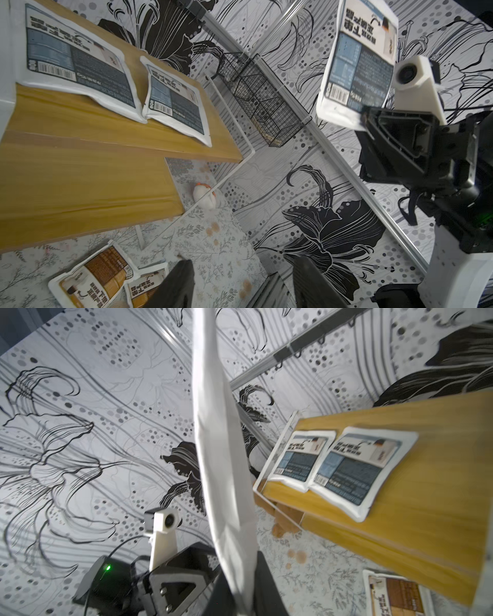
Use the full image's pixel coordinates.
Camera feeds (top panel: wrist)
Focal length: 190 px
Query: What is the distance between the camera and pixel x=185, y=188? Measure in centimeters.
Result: 69.1
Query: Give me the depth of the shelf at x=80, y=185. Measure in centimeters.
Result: 28.6
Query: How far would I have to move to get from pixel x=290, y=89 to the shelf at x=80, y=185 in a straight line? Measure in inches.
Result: 28.3
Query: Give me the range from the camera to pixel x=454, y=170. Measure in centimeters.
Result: 18.8
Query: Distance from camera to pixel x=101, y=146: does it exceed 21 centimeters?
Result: no
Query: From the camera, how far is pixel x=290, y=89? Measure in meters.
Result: 0.789
